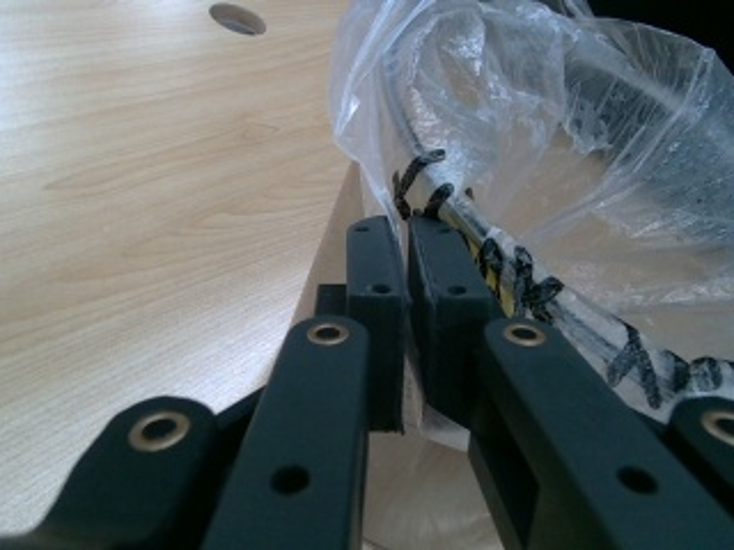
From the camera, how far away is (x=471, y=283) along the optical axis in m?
0.087

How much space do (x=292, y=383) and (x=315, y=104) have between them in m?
0.363

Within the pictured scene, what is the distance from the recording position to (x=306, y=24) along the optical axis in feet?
1.559

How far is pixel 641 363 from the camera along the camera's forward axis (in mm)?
116

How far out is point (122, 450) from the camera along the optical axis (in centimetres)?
5.8

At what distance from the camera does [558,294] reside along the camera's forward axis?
110 mm

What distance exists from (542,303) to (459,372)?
3.3 cm

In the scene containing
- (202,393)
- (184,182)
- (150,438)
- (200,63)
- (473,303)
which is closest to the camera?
(150,438)

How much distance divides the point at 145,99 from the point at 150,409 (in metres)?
0.312

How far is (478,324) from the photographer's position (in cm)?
8.4

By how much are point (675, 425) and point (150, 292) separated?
22.7 centimetres

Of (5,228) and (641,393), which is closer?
(641,393)

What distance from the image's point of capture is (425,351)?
3.47 inches

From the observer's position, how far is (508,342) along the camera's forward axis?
7.4 cm

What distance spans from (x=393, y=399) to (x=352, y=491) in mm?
36

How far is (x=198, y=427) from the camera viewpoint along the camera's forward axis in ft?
0.204

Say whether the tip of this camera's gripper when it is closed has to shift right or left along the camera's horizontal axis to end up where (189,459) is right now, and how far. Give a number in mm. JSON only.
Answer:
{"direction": "left", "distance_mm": 26}

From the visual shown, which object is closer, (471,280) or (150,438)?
(150,438)

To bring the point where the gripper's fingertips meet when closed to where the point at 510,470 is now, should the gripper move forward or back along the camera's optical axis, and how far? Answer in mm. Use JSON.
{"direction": "back", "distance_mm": 34}

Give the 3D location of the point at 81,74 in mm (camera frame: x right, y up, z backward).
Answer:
(-181, 127, -314)

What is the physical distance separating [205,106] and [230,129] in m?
0.026

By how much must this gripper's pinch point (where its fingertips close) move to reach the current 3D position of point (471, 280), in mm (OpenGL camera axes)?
(13, -6, 20)

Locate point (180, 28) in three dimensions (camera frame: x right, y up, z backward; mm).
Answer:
(-147, 194, -389)

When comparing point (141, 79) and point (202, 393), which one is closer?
point (202, 393)

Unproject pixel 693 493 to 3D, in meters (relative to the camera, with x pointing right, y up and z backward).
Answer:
(0.032, -0.022, -0.049)

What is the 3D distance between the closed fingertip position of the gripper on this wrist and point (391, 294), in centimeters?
2.4

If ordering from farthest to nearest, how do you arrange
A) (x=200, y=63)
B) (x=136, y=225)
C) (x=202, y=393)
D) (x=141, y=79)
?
(x=200, y=63), (x=141, y=79), (x=136, y=225), (x=202, y=393)
